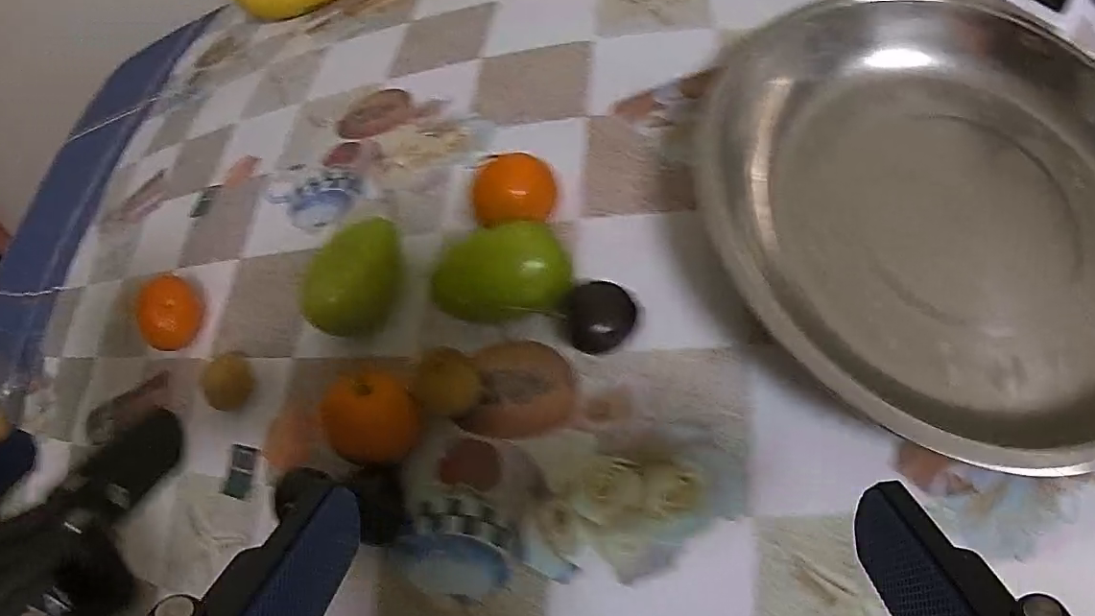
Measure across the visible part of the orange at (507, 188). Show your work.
Actual size ~ 3.4 cm
Endpoints: (470, 192), (555, 184)
Size in the image = sqrt((555 - 470)**2 + (192 - 184)**2) = 85 px
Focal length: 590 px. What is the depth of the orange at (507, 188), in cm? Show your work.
Depth = focal length * actual size / size in the image = 590 * 3.4 / 85 = 23.6 cm
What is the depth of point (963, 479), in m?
0.166
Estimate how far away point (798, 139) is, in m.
0.239
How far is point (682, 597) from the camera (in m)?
0.171
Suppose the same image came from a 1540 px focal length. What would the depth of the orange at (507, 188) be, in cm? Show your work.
Depth = focal length * actual size / size in the image = 1540 * 3.4 / 85 = 61.6 cm
